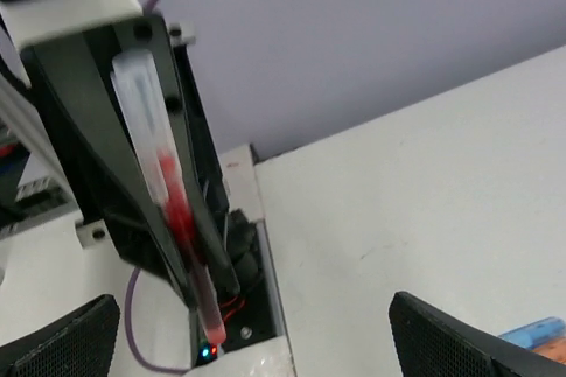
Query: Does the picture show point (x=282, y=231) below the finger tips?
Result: no
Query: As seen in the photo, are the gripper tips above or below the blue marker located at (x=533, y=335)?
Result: above
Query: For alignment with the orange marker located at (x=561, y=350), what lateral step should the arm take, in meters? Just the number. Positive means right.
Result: 0.282
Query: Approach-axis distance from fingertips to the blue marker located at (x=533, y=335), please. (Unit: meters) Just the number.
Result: 0.126
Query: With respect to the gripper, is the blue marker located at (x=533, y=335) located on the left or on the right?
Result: right
